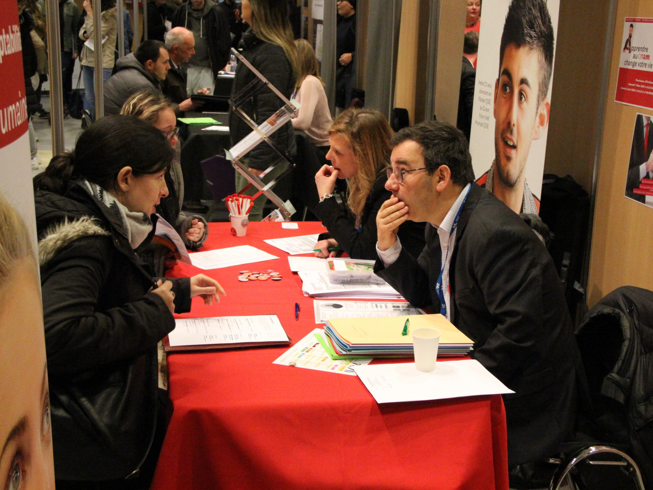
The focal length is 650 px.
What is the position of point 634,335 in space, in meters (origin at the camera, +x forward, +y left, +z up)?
(1.69, -0.81, -0.24)

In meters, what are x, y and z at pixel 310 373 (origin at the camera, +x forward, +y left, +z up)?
(1.54, 0.04, -0.31)

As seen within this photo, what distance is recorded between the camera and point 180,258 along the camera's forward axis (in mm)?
2455

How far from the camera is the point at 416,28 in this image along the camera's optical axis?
5.45 meters

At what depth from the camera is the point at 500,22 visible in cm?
347

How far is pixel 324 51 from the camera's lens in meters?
6.58

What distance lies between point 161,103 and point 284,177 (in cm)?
169

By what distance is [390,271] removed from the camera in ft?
6.82

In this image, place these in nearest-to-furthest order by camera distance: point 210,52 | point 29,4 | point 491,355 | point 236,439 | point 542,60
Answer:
point 236,439 < point 491,355 < point 29,4 < point 542,60 < point 210,52

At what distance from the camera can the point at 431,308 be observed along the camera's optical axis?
2.11m

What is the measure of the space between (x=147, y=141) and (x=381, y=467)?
1015 mm

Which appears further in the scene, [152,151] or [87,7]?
[87,7]

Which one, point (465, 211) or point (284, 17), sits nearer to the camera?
point (465, 211)

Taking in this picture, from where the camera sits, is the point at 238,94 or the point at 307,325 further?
the point at 238,94

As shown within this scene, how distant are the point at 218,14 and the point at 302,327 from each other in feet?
19.8

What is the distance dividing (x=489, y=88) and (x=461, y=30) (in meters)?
1.26

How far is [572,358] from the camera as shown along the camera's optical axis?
178 centimetres

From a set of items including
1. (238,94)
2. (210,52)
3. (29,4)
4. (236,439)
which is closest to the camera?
(236,439)

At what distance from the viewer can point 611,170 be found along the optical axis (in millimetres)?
2884

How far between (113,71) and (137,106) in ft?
7.76

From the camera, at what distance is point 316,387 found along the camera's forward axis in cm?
147

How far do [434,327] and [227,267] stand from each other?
0.95 m

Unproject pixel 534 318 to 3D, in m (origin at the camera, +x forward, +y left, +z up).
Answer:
(1.67, -0.54, -0.19)
